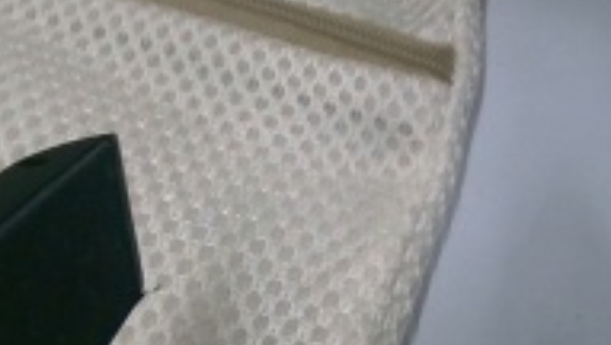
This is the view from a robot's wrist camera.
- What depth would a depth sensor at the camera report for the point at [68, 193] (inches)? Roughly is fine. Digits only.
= 3
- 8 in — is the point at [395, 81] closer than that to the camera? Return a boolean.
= true
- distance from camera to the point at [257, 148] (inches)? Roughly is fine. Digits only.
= 5
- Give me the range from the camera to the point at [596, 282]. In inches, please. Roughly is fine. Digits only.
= 5
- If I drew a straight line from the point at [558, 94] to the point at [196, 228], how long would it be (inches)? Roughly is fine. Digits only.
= 3
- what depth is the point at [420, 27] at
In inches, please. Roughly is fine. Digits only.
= 6
